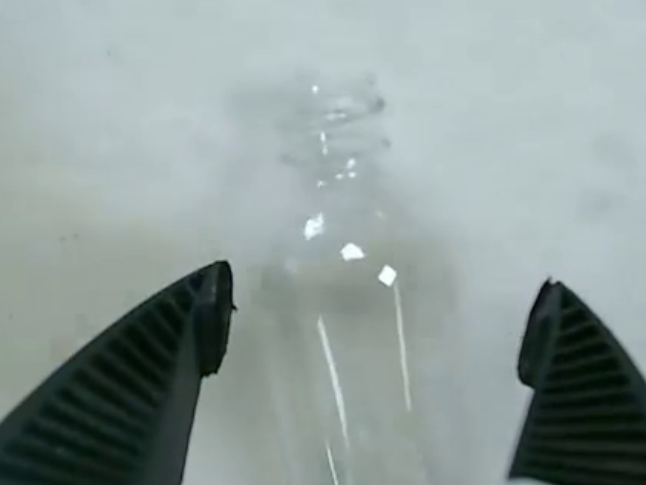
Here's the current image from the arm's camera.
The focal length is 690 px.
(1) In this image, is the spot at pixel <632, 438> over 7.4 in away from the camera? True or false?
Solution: false
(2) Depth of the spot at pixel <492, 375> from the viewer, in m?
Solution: 0.185 m
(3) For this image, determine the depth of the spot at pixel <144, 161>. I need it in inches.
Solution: 6.4 in
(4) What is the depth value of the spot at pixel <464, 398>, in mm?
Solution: 187 mm
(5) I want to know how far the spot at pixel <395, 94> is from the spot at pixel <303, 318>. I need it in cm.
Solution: 6.2 cm
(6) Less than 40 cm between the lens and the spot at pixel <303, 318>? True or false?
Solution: true
